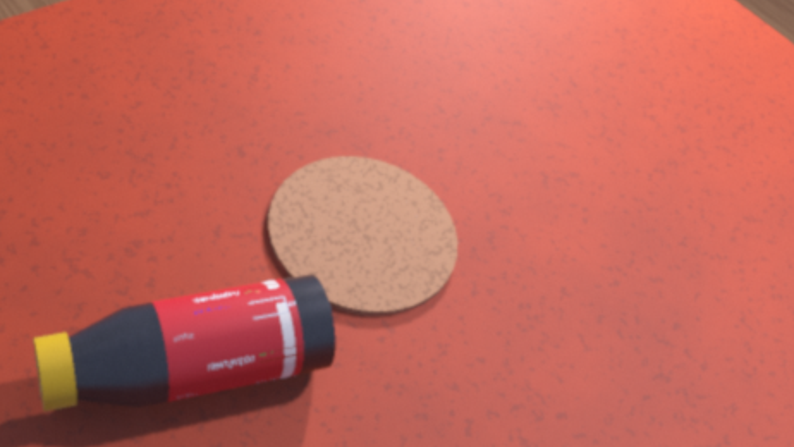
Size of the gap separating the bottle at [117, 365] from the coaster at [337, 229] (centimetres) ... 1.3 cm
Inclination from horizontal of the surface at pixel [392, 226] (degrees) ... 0°
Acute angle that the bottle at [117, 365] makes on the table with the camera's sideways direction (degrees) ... 21°
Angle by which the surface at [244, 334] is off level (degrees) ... 28°
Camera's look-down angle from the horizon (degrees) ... 50°
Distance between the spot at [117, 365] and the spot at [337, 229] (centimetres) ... 14.8 cm
